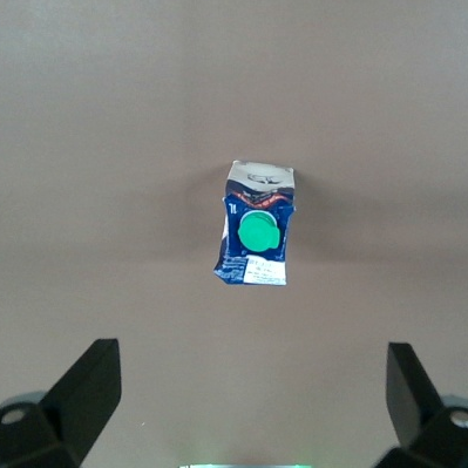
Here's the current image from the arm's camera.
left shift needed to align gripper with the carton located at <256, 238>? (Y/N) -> Y
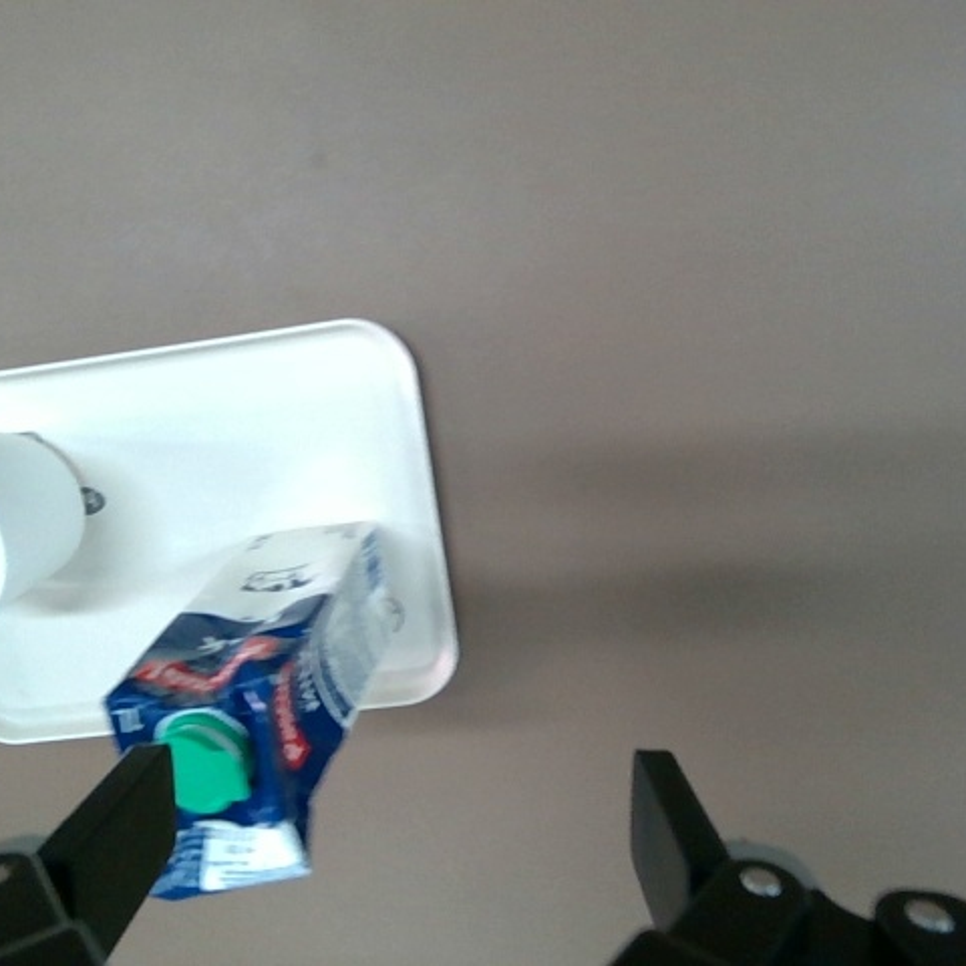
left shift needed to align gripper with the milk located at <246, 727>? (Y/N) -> Y
